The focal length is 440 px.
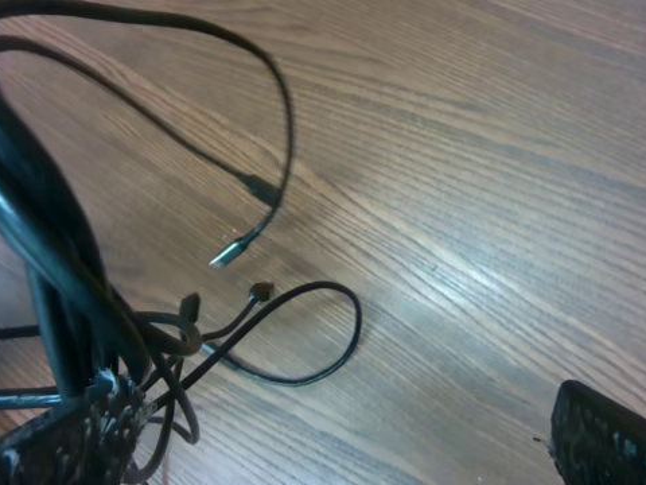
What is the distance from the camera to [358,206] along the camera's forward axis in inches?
14.94

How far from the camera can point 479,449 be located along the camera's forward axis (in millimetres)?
323

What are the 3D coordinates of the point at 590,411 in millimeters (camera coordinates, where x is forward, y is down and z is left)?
(78, 32, -50)

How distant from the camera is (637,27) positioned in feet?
1.126

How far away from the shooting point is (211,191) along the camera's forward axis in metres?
0.418

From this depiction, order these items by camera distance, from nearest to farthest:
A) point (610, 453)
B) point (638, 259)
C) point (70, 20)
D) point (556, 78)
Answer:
1. point (610, 453)
2. point (638, 259)
3. point (556, 78)
4. point (70, 20)

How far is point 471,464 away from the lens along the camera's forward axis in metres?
0.323

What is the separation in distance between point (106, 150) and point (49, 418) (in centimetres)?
43.9

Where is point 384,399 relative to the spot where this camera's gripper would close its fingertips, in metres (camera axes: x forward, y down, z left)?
(0.252, 0.091, -0.043)

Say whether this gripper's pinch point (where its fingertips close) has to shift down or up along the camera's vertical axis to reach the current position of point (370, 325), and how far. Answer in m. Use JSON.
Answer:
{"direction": "down", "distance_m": 0.034}

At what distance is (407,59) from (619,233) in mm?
232

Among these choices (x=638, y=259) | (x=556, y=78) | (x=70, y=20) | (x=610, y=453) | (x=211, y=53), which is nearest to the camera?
(x=610, y=453)

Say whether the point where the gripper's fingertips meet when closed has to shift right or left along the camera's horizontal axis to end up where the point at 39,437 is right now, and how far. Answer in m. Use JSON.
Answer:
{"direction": "left", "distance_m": 0.049}

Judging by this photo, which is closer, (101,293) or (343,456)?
(101,293)

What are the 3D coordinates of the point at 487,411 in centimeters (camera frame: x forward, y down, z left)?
(32.6, 12.9, -12.6)

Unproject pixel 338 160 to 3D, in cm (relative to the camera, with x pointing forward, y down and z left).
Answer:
(39.1, -7.3, -1.4)

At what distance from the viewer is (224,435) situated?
0.376 m

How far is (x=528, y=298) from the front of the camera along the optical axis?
331 millimetres

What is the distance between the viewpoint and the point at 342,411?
354mm

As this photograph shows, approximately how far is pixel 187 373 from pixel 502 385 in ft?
0.871

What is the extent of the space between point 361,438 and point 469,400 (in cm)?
9.0

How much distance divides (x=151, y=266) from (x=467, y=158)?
304 millimetres

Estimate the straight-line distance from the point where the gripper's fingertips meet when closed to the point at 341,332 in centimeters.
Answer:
27.3

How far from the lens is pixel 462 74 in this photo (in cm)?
37.5

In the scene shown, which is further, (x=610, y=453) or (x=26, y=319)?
(x=26, y=319)

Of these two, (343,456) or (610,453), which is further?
(343,456)

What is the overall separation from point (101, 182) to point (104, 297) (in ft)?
1.341
